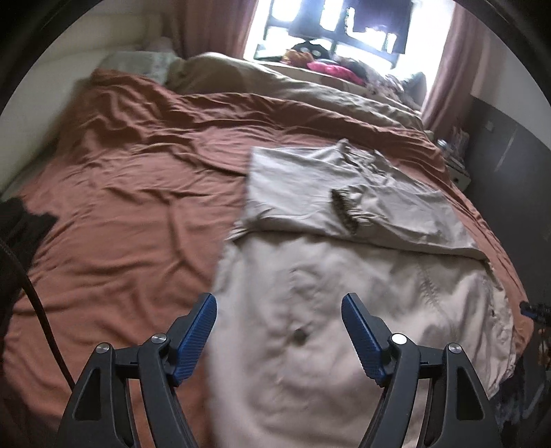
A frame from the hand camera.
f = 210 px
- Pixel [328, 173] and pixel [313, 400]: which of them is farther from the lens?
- pixel [328, 173]
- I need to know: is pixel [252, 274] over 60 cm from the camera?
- no
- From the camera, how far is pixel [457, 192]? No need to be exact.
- about 63 cm
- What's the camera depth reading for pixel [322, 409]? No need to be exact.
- about 15 cm
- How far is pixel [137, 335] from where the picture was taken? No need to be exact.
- about 17 cm
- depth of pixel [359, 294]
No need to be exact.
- about 26 cm
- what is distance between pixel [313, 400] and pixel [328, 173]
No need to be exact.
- about 44 cm
